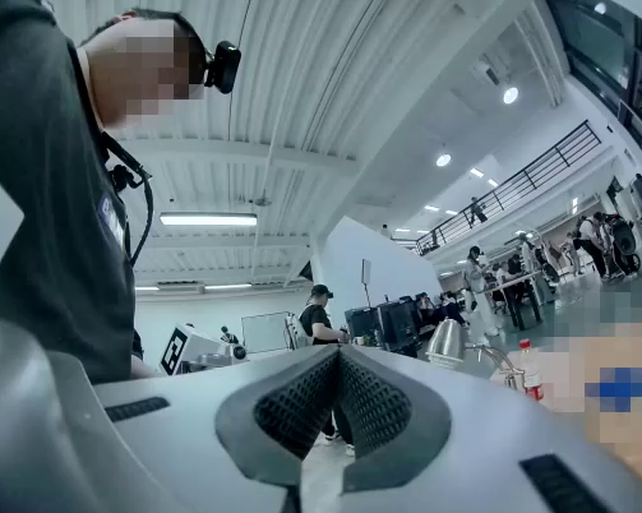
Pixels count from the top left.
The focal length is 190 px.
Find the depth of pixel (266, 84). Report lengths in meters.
1.20m.
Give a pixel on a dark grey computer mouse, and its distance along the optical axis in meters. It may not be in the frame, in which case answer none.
none
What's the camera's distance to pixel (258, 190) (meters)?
2.31m.
